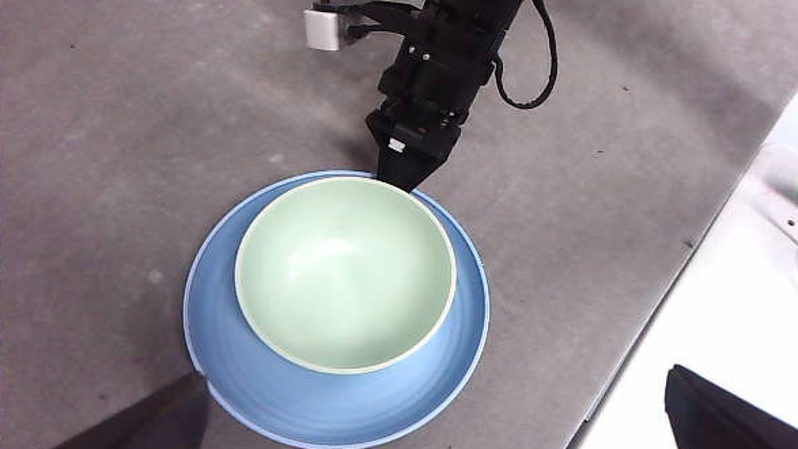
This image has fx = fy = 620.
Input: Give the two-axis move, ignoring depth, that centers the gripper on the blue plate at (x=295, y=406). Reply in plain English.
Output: You'd go 0.088 m to the left and 0.154 m down.
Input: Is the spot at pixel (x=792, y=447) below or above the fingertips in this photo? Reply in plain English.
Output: The spot at pixel (x=792, y=447) appears below the fingertips in the photo.
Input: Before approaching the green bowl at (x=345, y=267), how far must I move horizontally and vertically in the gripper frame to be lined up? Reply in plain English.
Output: Aligning the claw with the green bowl at (x=345, y=267) in the gripper's own frame takes 0.066 m to the left and 0.098 m down.
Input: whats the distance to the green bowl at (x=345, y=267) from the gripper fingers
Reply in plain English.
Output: Roughly 0.312 m.
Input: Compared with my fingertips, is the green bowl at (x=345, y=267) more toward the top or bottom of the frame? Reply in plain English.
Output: The green bowl at (x=345, y=267) is nearer the top of the frame than the fingertips.
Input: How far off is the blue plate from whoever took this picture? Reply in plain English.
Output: 0.372 m, roughly.
